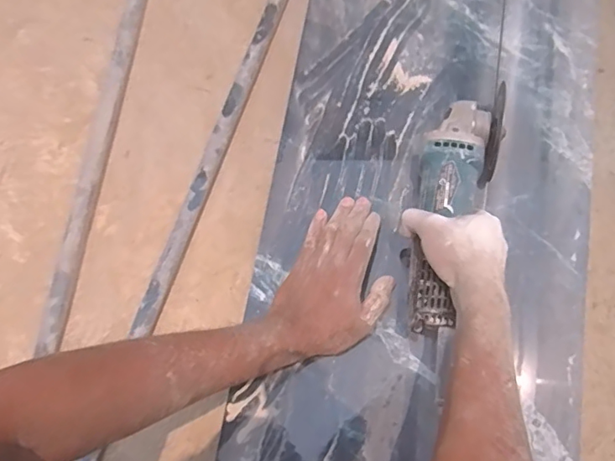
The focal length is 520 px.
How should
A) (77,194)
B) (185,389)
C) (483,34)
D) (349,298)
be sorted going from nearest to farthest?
(185,389), (349,298), (483,34), (77,194)

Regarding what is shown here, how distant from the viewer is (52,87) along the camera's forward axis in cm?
84.7

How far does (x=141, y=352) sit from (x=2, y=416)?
0.314 ft

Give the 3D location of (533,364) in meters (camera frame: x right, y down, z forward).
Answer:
(0.231, 0.138, 0.500)

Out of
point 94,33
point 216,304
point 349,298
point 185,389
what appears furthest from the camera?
point 94,33

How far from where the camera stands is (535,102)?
0.583 meters

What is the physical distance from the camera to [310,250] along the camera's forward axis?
55.8cm

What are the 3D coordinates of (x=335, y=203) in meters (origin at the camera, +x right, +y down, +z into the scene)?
(0.034, -0.029, 0.589)

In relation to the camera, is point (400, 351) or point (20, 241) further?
point (20, 241)

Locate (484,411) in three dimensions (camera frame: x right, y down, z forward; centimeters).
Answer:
(12.4, 12.8, 34.5)

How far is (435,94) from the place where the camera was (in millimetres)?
607

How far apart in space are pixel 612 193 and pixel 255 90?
51.5cm

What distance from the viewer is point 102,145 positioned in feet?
2.607

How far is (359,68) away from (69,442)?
1.573ft

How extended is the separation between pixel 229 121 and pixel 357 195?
0.269m

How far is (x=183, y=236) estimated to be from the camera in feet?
2.403

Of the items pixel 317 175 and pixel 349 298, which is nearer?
pixel 349 298

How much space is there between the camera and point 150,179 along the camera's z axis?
2.533ft

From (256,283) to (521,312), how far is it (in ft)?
0.927

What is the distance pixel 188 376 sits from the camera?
418mm

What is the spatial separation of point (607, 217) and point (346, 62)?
1.269 feet

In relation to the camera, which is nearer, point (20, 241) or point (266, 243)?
point (266, 243)

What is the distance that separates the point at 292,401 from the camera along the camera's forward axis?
1.747 ft
